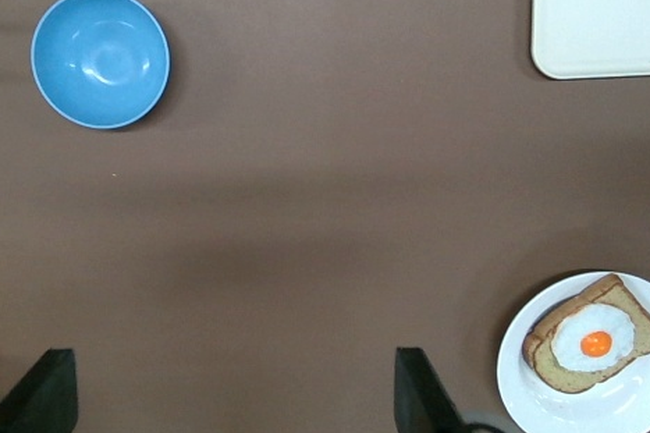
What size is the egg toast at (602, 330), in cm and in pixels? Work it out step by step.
Physical size ≈ 13.4 cm
Endpoints: (537, 372), (642, 306)
Size in the image = √((642 - 537)² + (372 - 306)²) = 124 px
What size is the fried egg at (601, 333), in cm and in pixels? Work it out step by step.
Physical size ≈ 9.0 cm
Endpoints: (557, 360), (628, 317)
Size in the image = √((628 - 557)² + (360 - 317)²) = 83 px
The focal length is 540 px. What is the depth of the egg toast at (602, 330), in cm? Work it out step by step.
Depth = focal length × physical size / size in the image = 540 × 13.4 / 124 = 58.4 cm
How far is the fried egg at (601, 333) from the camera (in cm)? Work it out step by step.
Depth = focal length × physical size / size in the image = 540 × 9.0 / 83 = 58.6 cm
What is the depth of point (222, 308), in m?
0.622
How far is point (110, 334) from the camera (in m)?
0.625
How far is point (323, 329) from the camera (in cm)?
62.9
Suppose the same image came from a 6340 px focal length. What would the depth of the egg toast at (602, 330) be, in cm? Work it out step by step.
Depth = focal length × physical size / size in the image = 6340 × 13.4 / 124 = 685.1 cm
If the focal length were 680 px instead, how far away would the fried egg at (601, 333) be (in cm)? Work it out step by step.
Depth = focal length × physical size / size in the image = 680 × 9.0 / 83 = 73.7 cm
